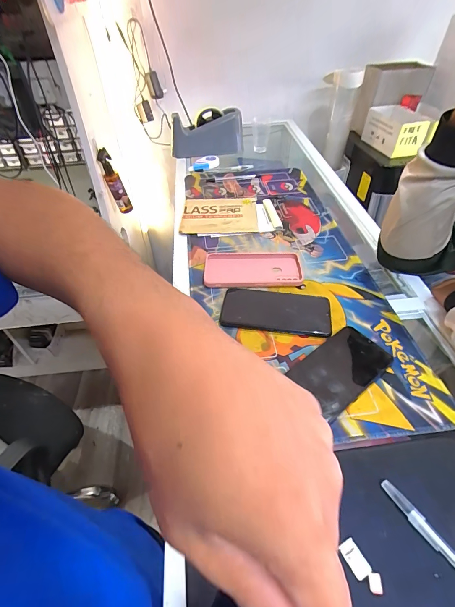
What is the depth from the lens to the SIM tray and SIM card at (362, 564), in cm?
26.4
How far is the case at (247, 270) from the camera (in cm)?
52.9
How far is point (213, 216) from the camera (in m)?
0.652
